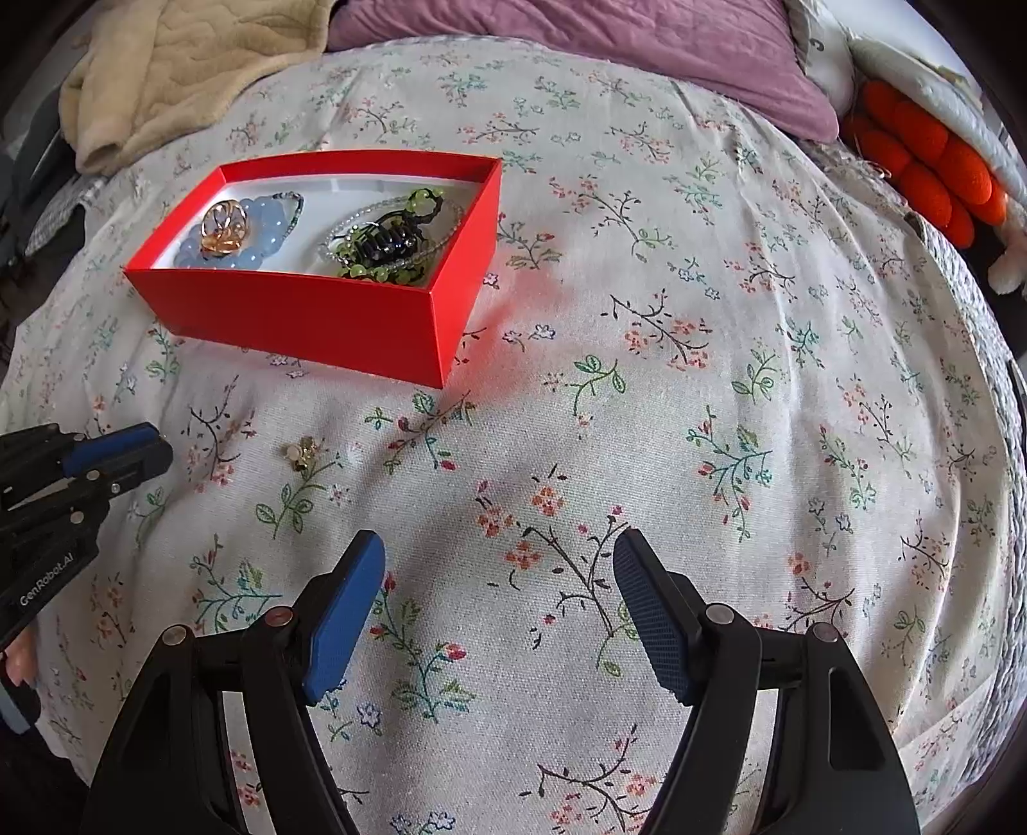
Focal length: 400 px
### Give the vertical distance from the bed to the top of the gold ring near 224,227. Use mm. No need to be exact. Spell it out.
fifty-three millimetres

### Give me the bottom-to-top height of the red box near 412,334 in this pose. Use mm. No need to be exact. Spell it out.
forty-nine millimetres

